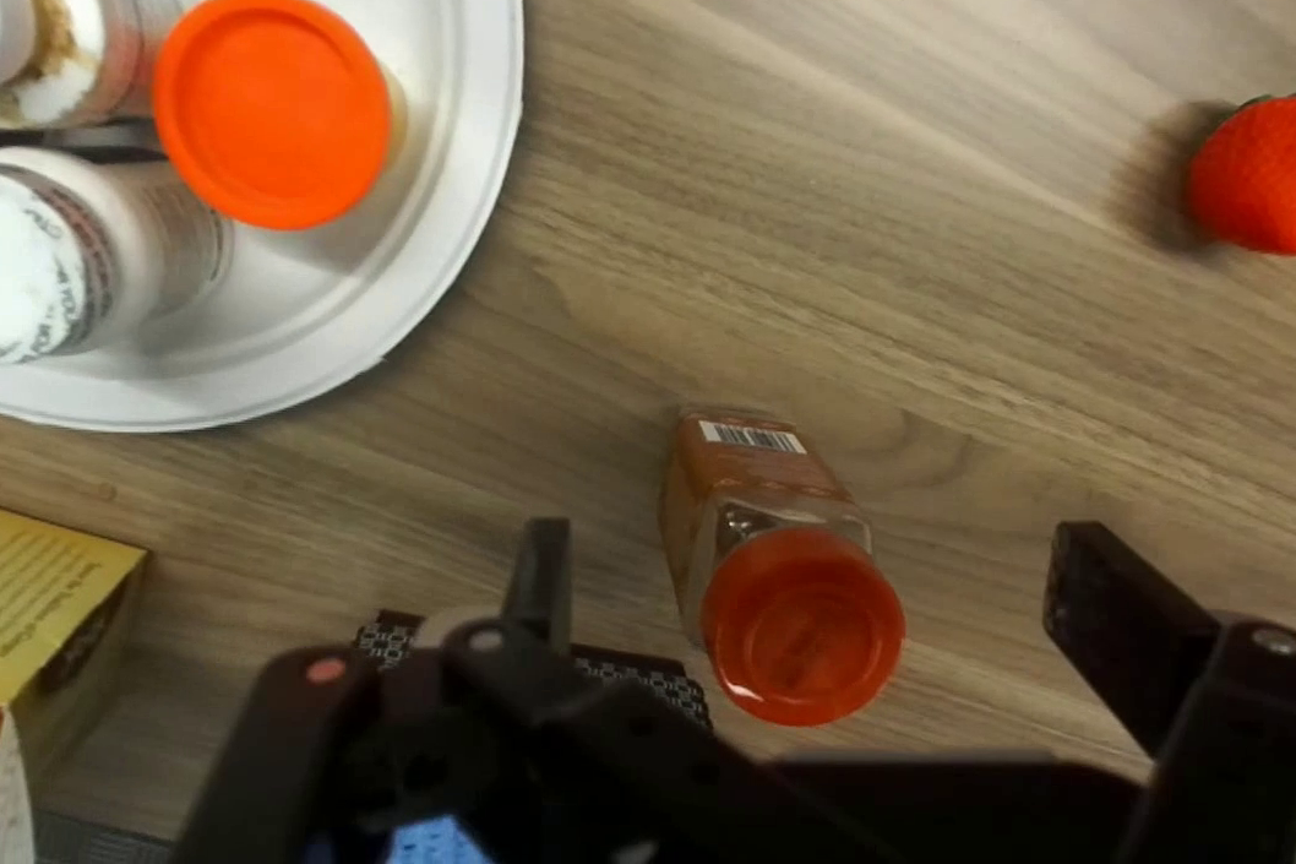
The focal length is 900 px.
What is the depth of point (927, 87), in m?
0.265
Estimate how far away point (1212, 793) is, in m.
0.082
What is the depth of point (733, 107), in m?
0.262
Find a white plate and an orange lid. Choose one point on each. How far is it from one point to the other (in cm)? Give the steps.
White plate: at (326, 292), depth ≈ 25.9 cm
Orange lid: at (272, 90), depth ≈ 20.1 cm
Difference across the image ≈ 3.8 cm
Depth difference = 25.9 - 20.1 = 5.8 cm
Straight-line distance = √(difference across the image² + depth difference²) = √(3.8² + 5.8²) = 6.9 cm
